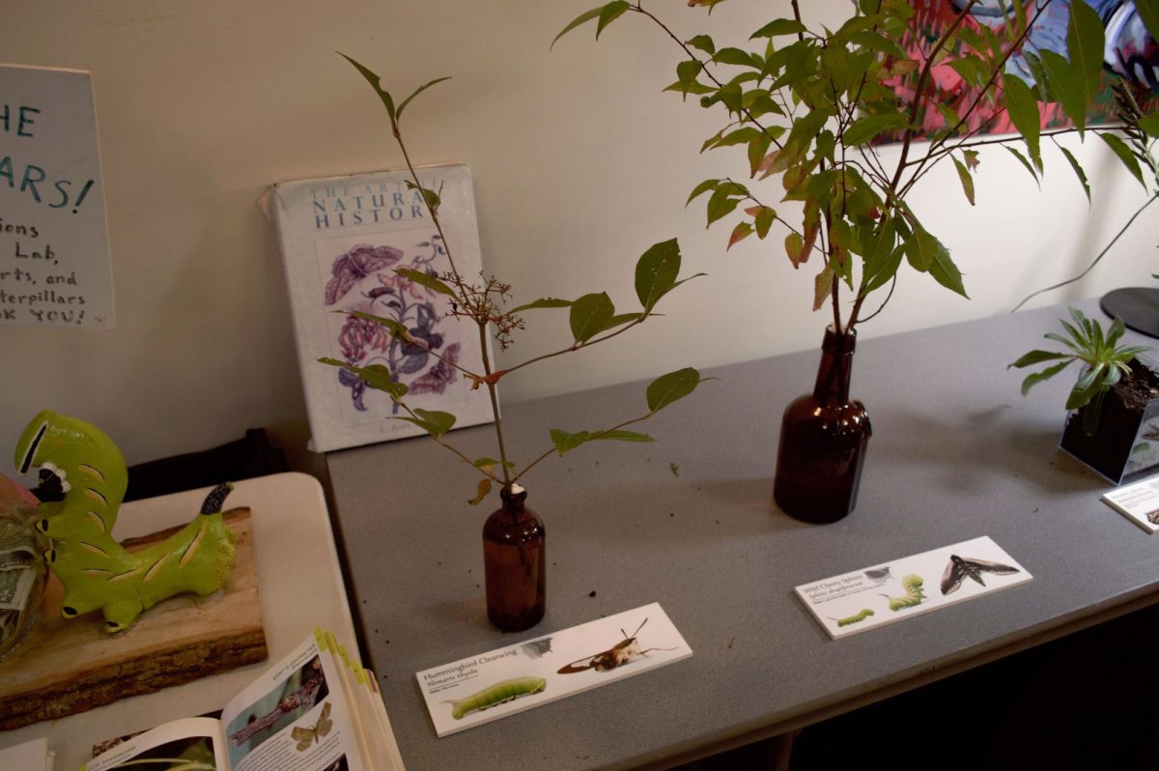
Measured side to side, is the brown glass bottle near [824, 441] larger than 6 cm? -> yes
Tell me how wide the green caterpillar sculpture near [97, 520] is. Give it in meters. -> 0.223 m
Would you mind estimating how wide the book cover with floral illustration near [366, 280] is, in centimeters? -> 21.8 cm
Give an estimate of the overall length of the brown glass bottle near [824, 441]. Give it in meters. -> 0.200 m
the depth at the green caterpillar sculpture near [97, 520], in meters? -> 1.059 m
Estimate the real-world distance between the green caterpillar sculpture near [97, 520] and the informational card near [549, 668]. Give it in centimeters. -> 43.3 cm
